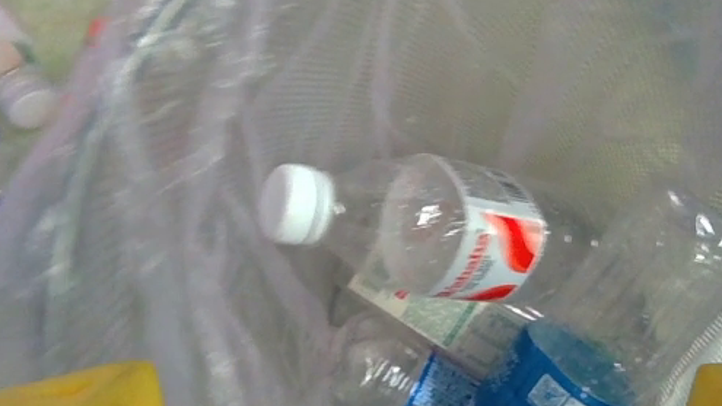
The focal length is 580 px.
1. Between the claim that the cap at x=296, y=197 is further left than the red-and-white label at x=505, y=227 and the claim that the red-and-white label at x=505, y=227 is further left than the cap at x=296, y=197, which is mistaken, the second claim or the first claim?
the second claim
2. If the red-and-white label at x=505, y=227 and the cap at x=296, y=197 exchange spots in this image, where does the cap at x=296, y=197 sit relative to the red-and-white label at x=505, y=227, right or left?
right
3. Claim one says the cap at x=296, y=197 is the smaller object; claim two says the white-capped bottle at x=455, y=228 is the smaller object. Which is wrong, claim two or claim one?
claim two
